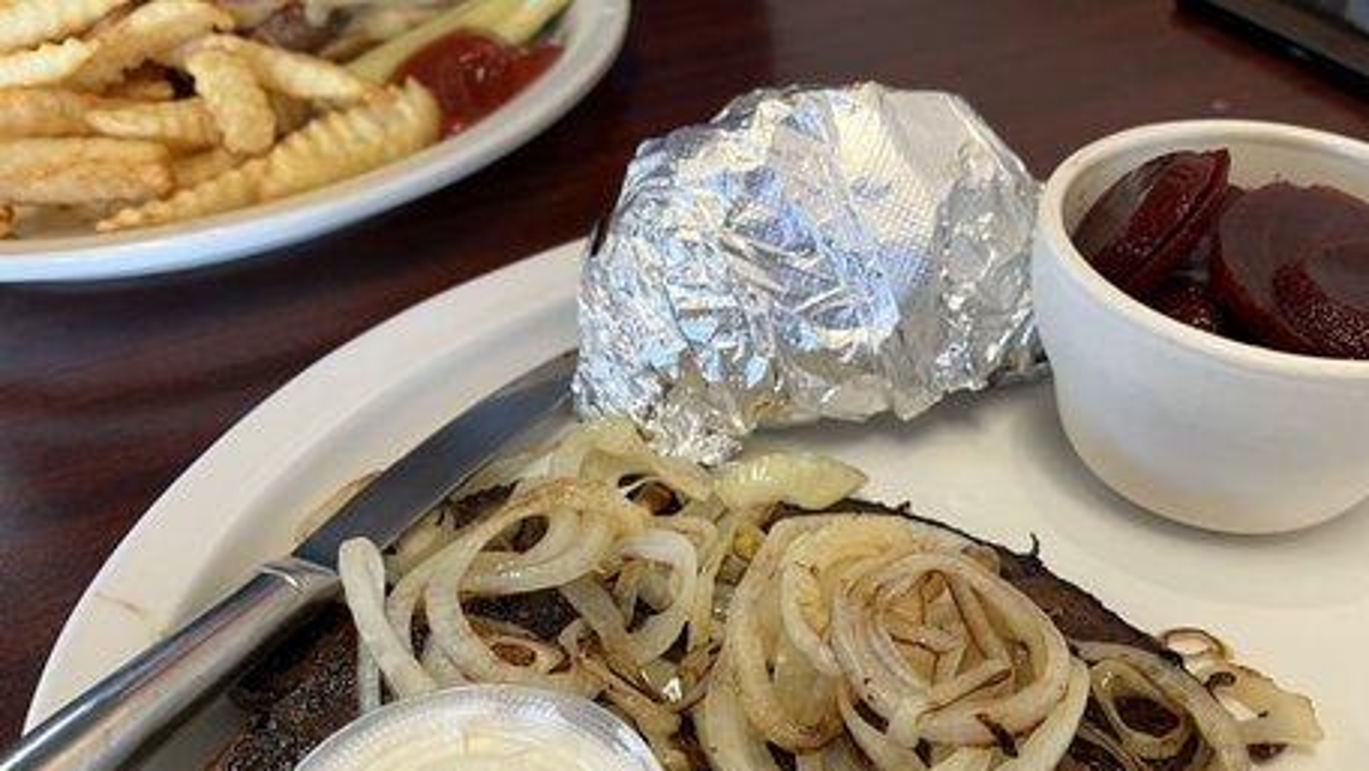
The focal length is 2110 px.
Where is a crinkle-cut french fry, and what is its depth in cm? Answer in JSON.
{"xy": [304, 160], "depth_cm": 52.0}
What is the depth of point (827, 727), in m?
0.376
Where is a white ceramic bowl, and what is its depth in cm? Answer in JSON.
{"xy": [1238, 391], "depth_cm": 39.1}
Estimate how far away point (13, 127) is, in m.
0.504
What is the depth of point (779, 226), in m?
0.440
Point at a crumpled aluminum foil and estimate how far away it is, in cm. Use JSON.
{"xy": [809, 265], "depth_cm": 44.0}
